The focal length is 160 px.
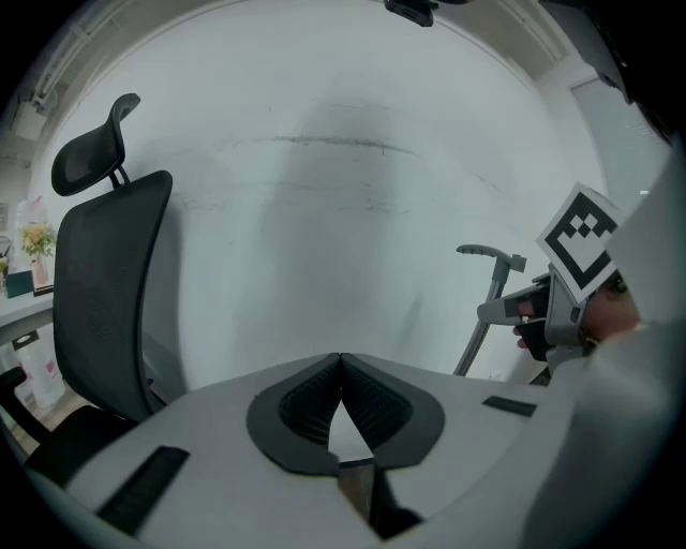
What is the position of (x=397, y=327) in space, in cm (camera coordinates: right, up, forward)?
(11.9, -11.5, 33.2)

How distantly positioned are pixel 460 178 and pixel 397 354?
44.5 cm

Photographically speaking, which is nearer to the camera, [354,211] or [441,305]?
[354,211]

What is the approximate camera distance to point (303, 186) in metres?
0.265

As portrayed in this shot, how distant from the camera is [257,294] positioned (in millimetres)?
283

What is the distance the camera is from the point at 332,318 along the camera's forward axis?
31.0 cm

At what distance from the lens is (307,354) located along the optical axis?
313 millimetres

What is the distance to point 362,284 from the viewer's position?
30.8cm

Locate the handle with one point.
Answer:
(497, 279)

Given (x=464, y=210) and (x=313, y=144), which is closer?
(x=313, y=144)

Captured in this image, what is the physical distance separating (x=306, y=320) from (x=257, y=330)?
0.102 m

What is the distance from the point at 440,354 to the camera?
365mm

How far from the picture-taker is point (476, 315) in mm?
366

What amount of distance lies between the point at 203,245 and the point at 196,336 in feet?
0.662

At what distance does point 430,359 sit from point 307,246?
40.8cm

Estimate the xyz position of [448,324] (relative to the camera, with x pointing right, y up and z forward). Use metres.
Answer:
(0.266, -0.124, 0.353)

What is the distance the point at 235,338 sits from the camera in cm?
28.8

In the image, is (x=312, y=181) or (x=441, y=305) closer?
(x=312, y=181)
